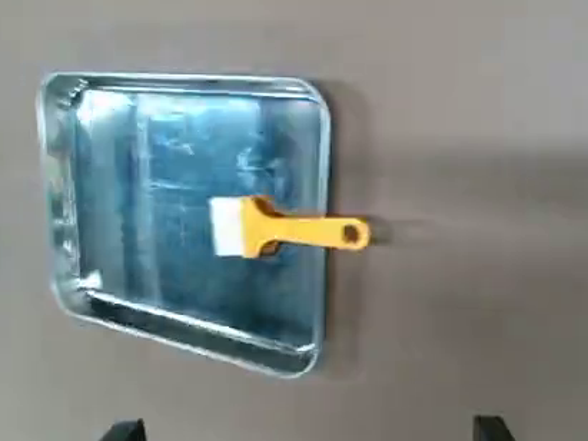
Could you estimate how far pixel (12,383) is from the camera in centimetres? About 60.0 cm.
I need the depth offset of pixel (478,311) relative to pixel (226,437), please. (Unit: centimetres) About -12.4 cm.
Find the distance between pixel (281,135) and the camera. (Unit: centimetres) About 38.1 cm.
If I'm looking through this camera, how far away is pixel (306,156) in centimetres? About 37.4 cm.
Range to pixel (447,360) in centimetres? About 34.9 cm.
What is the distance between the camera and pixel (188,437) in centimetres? About 48.1 cm.
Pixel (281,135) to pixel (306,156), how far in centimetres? About 2.4 cm.
